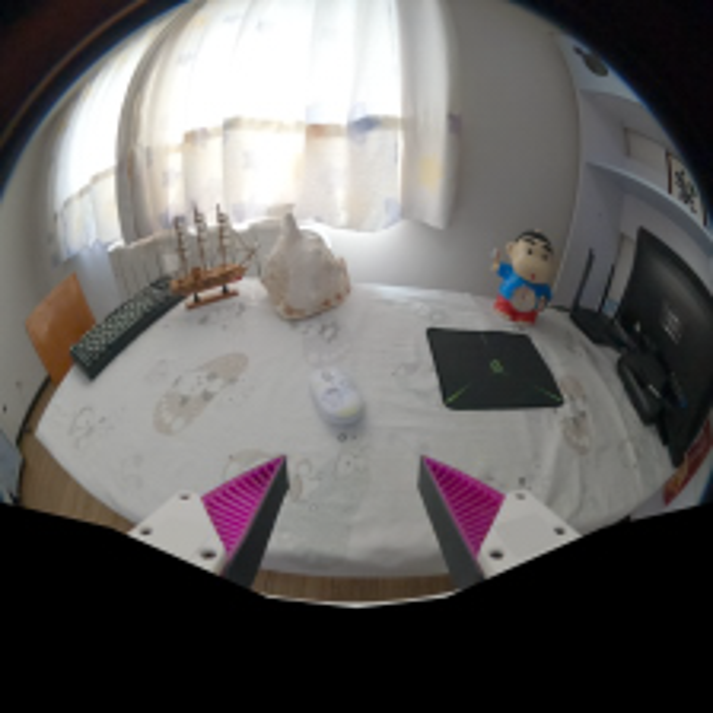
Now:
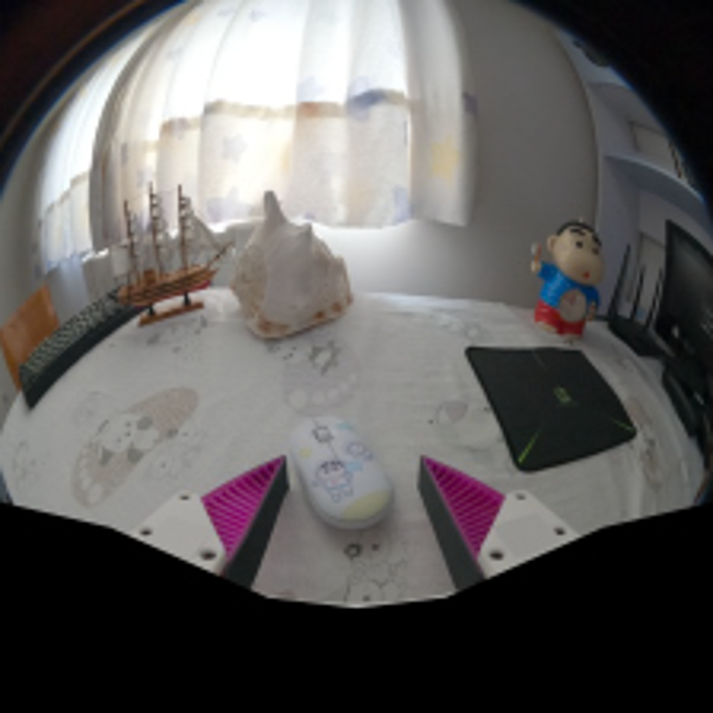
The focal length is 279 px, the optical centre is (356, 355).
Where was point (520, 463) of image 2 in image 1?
[447, 403]
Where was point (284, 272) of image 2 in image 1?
[303, 275]
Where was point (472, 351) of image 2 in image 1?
[431, 331]
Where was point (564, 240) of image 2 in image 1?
[519, 247]
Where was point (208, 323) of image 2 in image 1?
[245, 307]
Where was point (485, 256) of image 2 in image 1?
[464, 251]
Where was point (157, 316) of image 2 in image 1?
[201, 302]
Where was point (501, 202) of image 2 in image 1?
[480, 205]
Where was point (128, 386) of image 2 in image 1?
[191, 354]
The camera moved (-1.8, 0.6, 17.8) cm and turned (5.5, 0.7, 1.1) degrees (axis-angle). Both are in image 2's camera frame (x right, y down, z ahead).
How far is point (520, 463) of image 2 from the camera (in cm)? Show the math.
In image 1: (447, 403)
Lens distortion: too large to triangulate
Estimated depth: about 20.9 cm
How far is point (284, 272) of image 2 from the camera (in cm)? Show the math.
In image 1: (303, 275)
Lens distortion: small
Without the rotation = (303, 275) rotated by (-5.5, -0.7, -1.1) degrees = (299, 304)
Shift in y = 304 - 272 = 32 px
Pixels from centre = 304 - 355 = -51 px
Depth = (focal length * move down - pixels from centre * move ahead) / shift = (279 * 0.6 - (-51) * 17.8) / 32 = (167.4 - (-907.8)) / 32 = 1075.2 / 32 = 33.6 cm
